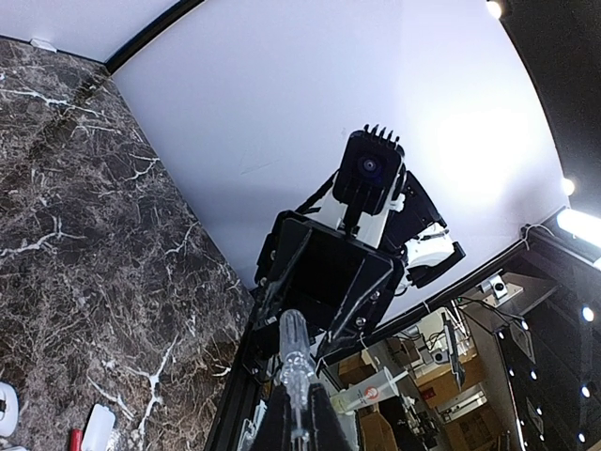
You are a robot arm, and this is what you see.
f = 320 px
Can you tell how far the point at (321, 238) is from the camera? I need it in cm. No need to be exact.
Looks like 22cm.
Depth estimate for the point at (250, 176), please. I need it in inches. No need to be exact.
It's 30in away.
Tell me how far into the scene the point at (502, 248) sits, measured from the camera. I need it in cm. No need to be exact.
Approximately 76cm.
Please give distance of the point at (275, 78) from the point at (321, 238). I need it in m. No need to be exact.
Just about 0.61m.
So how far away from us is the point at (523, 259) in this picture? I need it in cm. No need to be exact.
I'd say 76cm.
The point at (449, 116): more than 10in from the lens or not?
Yes
